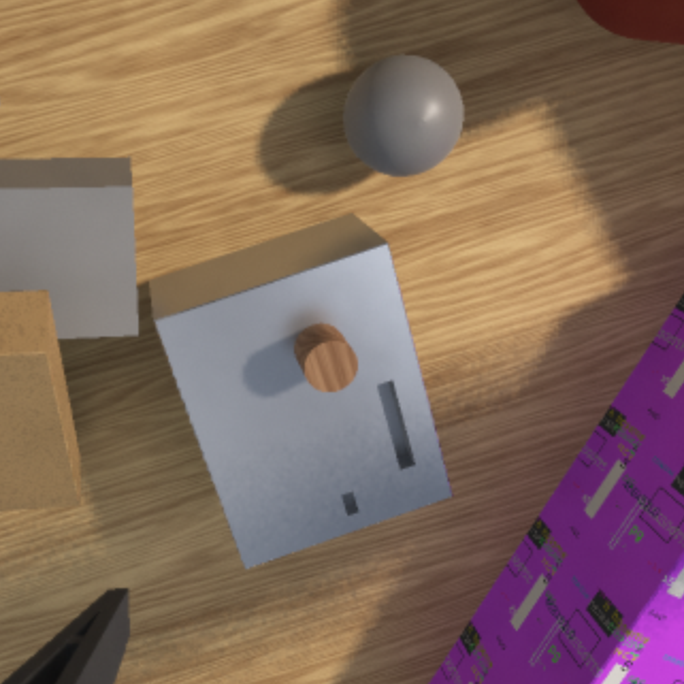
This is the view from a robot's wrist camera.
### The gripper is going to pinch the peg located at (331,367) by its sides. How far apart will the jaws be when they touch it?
1.8 centimeters

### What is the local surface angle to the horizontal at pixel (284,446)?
0°

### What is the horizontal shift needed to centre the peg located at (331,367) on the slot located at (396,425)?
4.4 centimeters

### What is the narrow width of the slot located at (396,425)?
0.6 centimeters

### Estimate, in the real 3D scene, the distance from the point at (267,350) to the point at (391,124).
8.8 centimeters

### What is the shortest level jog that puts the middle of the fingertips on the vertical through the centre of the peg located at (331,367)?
1.8 centimeters

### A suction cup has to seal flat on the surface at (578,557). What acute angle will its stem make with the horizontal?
0°

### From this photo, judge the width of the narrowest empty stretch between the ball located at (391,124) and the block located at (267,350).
2.0 centimeters

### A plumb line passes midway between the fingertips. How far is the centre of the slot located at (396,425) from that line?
6.1 centimeters

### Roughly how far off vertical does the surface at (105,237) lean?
90°

